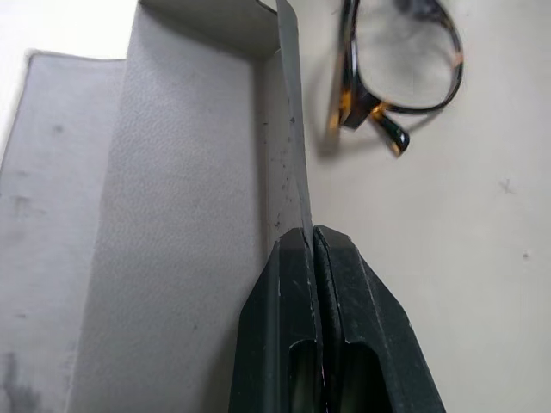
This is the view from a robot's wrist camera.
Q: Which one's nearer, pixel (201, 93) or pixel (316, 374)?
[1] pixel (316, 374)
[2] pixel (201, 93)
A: [1] pixel (316, 374)
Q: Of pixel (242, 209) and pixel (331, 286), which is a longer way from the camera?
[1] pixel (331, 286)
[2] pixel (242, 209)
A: [2] pixel (242, 209)
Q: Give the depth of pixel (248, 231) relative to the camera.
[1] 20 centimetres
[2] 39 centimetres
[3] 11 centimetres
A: [3] 11 centimetres
